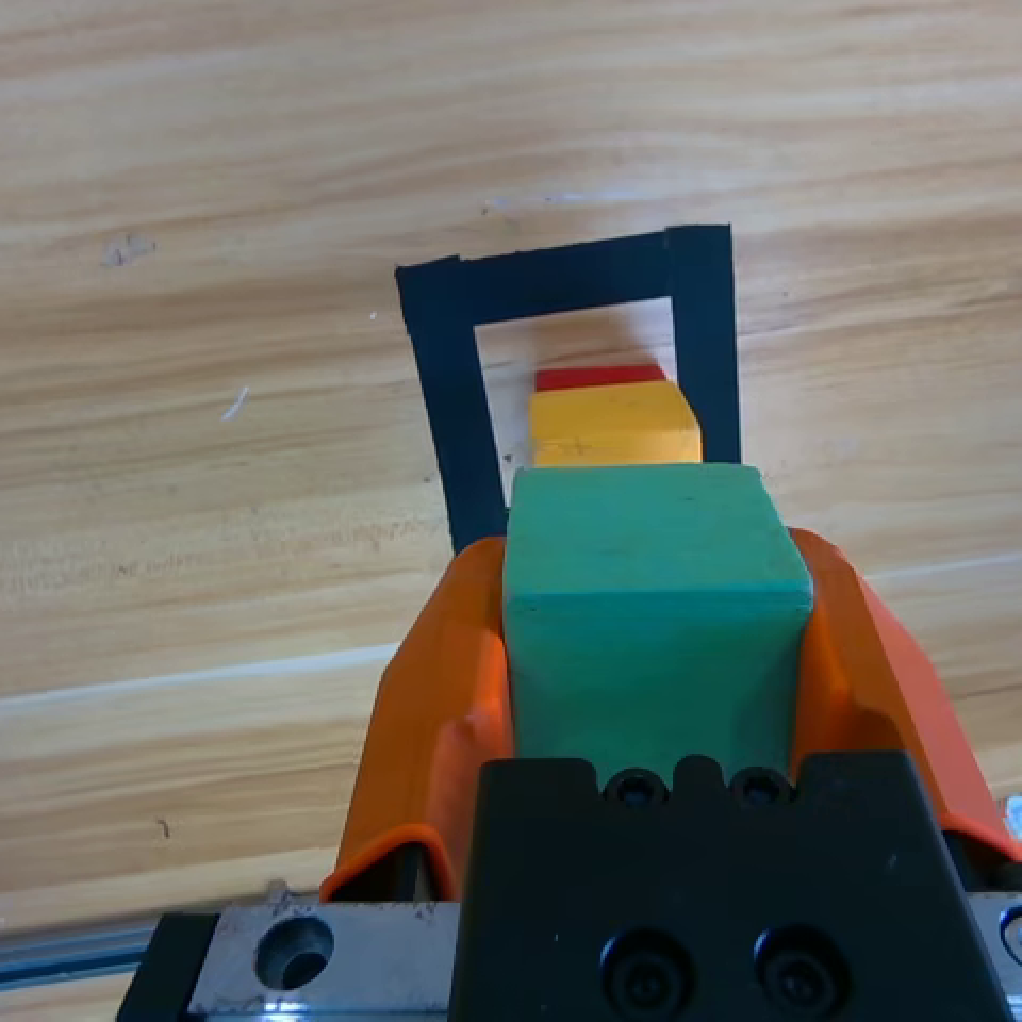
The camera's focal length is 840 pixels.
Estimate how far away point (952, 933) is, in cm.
6.4
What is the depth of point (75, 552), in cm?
28.2
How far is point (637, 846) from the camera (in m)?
0.07
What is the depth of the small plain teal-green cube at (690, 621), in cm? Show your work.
Physical span ≈ 4.0 cm
Endpoints: (506, 628), (808, 617)
Span in the image = √((808 − 506)² + (628 − 617)²) = 302 px
Depth = focal length × physical span / span in the image = 840 × 4.0 / 302 = 11.1 cm
